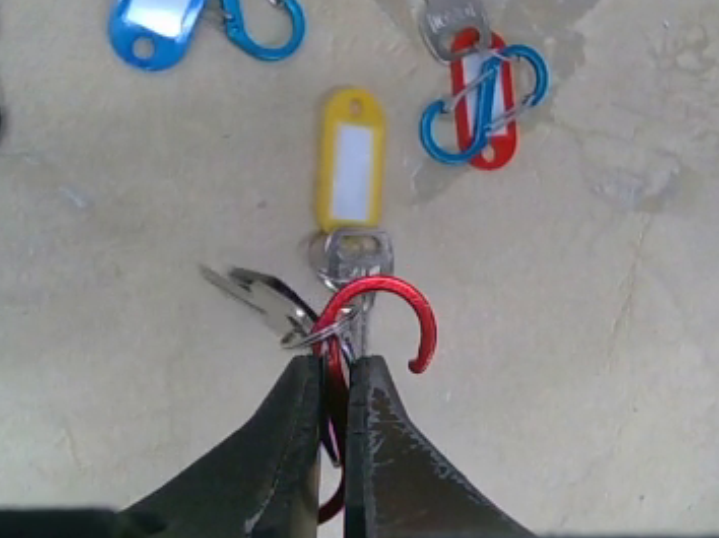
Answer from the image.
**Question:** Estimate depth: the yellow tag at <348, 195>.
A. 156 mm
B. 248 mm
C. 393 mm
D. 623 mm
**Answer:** B

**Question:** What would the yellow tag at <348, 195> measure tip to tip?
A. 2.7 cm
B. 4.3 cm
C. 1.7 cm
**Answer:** B

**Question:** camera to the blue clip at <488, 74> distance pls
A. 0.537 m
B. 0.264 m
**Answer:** B

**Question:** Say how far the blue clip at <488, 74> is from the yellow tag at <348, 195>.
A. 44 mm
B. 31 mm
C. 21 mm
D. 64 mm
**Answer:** D

